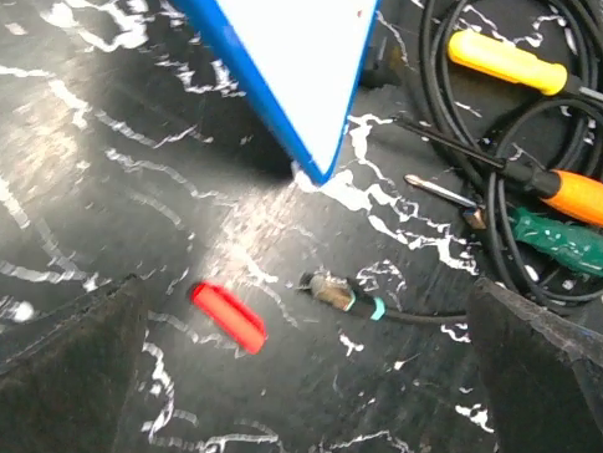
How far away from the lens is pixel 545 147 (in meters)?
0.35

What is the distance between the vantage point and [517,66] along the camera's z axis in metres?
0.31

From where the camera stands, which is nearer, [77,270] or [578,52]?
[77,270]

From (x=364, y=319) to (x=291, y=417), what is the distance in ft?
0.22

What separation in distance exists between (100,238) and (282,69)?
0.13 meters

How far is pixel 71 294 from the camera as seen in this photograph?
0.24 meters

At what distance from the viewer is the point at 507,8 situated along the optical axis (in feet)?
1.10

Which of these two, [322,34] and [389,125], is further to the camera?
[389,125]

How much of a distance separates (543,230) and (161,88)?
232 millimetres

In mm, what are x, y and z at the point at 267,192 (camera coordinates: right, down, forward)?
(-17, -18, 277)

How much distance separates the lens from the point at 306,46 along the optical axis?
0.578ft

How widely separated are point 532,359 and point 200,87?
8.11 inches

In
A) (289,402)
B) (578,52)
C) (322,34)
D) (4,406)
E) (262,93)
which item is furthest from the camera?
(578,52)

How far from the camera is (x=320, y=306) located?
0.29 metres

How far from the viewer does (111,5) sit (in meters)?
0.25

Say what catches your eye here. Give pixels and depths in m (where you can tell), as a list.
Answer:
- red cap (229,316): 0.260 m
- cable plug (331,290)

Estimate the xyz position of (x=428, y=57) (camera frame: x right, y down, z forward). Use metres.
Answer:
(0.070, -0.092, 0.292)

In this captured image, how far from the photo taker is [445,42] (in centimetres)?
30.4
